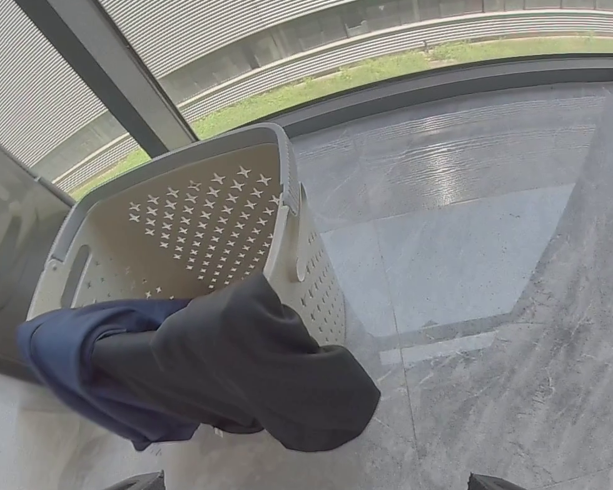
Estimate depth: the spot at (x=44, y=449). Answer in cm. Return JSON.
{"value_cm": 64.0}

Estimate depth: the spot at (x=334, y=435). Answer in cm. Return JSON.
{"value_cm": 32.2}

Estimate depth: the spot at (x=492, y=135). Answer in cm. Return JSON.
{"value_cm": 73.9}

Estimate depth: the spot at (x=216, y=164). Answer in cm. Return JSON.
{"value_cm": 42.3}

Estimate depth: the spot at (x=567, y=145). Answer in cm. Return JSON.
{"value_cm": 65.4}

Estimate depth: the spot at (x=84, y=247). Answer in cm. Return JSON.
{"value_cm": 46.4}

